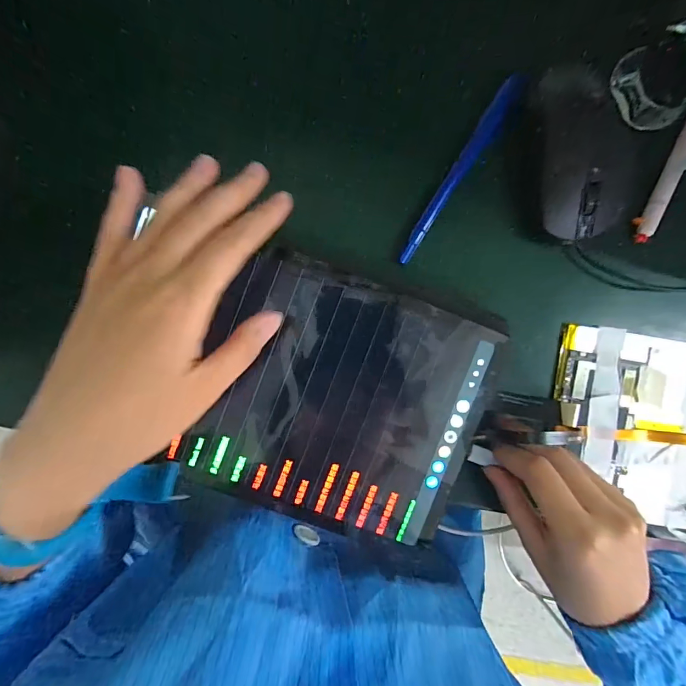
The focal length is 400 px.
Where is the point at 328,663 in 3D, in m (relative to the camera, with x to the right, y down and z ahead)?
(-0.007, 0.150, 0.186)

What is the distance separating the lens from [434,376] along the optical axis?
24.3 cm

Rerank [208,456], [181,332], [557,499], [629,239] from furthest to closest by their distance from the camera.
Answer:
[629,239] > [208,456] > [557,499] > [181,332]

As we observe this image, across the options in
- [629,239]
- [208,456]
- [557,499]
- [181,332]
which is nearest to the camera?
[181,332]

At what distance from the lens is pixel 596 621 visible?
214 millimetres

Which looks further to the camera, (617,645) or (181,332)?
(617,645)

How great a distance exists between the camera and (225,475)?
240 millimetres

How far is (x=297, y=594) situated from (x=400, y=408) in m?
0.116

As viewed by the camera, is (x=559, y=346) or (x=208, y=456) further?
(x=559, y=346)

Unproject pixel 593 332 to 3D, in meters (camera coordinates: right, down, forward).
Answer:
(0.171, -0.007, 0.272)

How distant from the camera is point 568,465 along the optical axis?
0.223 metres

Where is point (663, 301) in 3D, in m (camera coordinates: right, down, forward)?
(0.227, -0.030, 0.282)

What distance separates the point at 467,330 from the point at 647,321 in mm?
150

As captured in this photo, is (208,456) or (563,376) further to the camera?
(563,376)

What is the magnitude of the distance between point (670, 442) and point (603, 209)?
168 millimetres

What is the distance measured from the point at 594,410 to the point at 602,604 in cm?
11.5

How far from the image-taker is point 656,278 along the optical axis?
0.276 m

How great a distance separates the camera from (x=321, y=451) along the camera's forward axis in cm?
24.3

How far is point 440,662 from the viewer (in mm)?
211

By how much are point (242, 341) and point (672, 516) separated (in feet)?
1.044

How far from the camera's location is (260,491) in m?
0.241

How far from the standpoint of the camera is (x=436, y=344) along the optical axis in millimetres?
242

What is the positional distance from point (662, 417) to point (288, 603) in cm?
27.4
